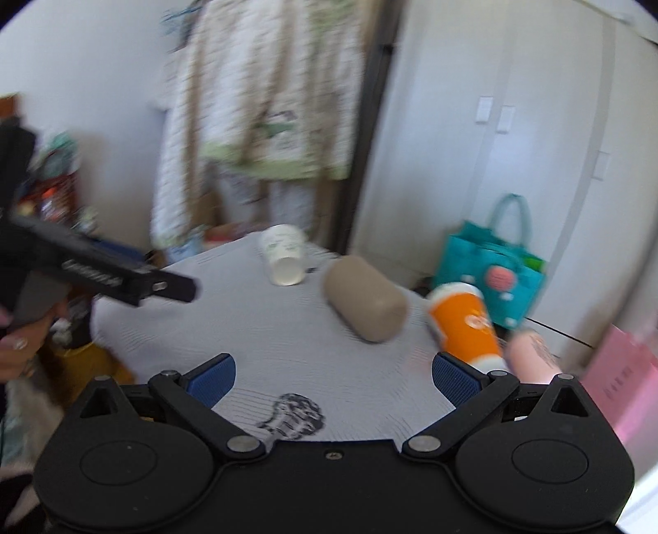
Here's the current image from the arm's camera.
(1) Any idea how wide the white cup is? Give it in cm. Just the number.
Solution: 6.6
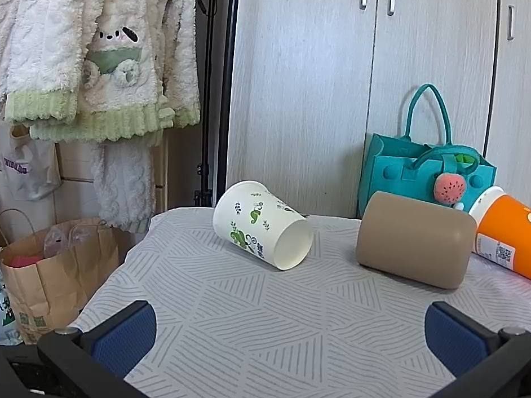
(2) Any idea how wide the tan cup is? Give it in cm. Just the number.
Solution: 7.5
